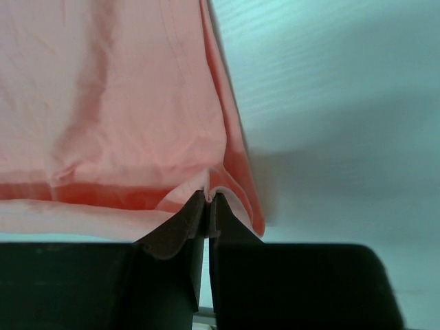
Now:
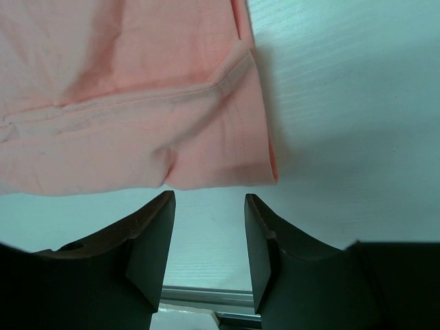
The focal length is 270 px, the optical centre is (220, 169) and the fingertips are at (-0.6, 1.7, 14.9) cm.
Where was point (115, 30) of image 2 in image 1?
[100, 87]
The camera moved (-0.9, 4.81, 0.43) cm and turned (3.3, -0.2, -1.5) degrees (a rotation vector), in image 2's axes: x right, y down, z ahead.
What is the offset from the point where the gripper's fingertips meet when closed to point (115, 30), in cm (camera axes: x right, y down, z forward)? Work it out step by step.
In image 1: (100, 87)
Lens distortion: small
With the camera's turn undone = (100, 87) rotated by (-3.3, 0.2, 1.5) degrees = (105, 101)
Disparity in y = 101 - 30 = 71 px
Pixels from centre = 101 - 169 = -68 px
Depth = (focal length * move down - pixels from centre * move ahead) / disparity = (270 * 4.81 - (-68) * 0.43) / 71 = (1298.7 - (-29.24)) / 71 = 1327.94 / 71 = 18.7 cm
Right of the camera = (x - centre x) * depth / focal length = (115 - 220) * 18.7 / 270 = -7.3 cm
Down from the camera = (y - centre y) * depth / focal length = (30 - 169) * 18.7 / 270 = -9.6 cm
Offset = (right, down, depth) - fingertips = (-7.3, -9.6, 18.7) - (-0.6, 1.7, 14.9) = (-6.7, -11.3, 3.8) cm
Is that point where the fingertips would close? no
